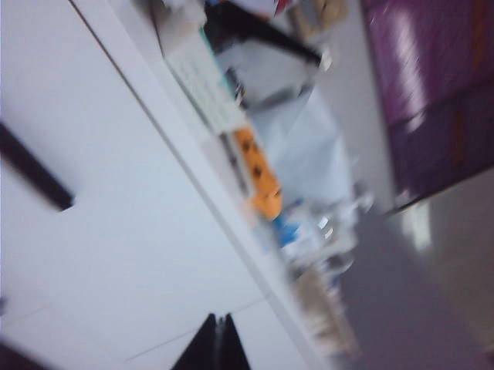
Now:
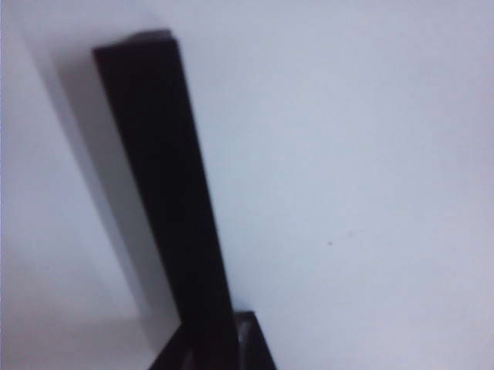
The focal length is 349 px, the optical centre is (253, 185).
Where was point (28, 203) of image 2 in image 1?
out of view
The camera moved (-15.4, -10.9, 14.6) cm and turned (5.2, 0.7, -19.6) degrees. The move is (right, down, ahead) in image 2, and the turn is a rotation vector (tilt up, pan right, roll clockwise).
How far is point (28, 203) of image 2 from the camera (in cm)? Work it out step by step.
Match in image 1: out of view, so can't triangulate
Depth: about 8.9 cm
